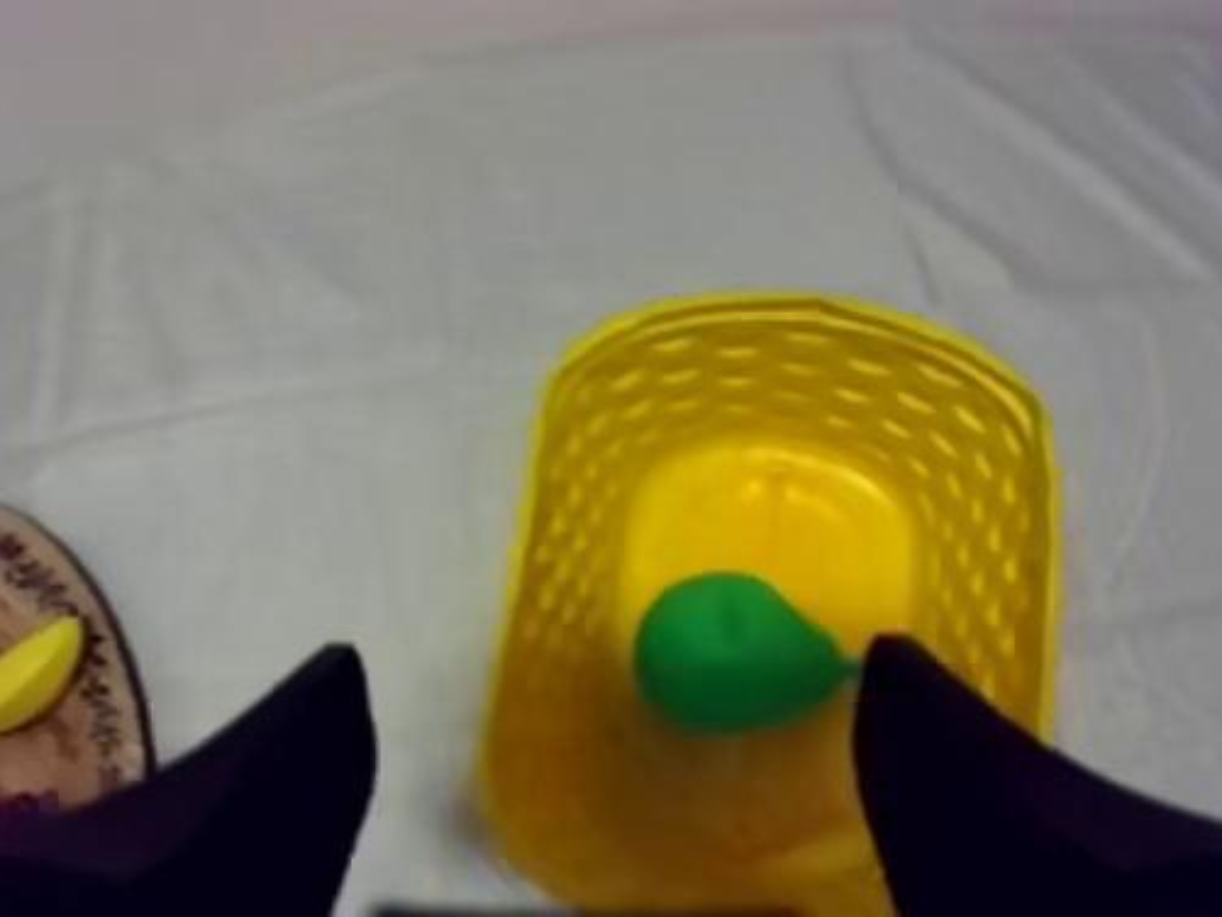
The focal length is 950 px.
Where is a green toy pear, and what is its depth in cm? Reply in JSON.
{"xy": [732, 652], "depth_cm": 33.9}
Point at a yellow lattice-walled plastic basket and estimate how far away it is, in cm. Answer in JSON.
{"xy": [781, 318], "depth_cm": 32.6}
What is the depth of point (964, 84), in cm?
47.9
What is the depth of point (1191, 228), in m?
0.449
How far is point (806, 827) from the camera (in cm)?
35.2
